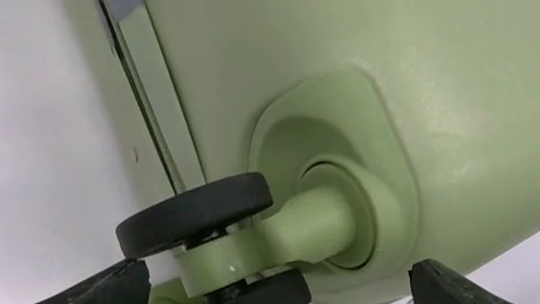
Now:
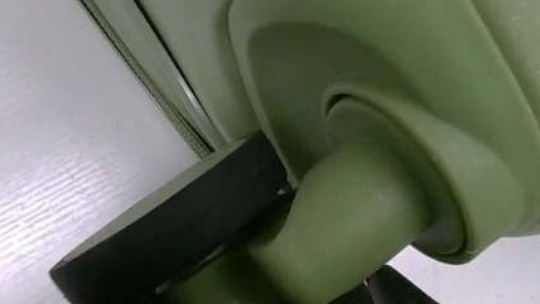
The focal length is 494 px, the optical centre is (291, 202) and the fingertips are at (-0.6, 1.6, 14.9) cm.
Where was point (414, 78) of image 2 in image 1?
[361, 152]
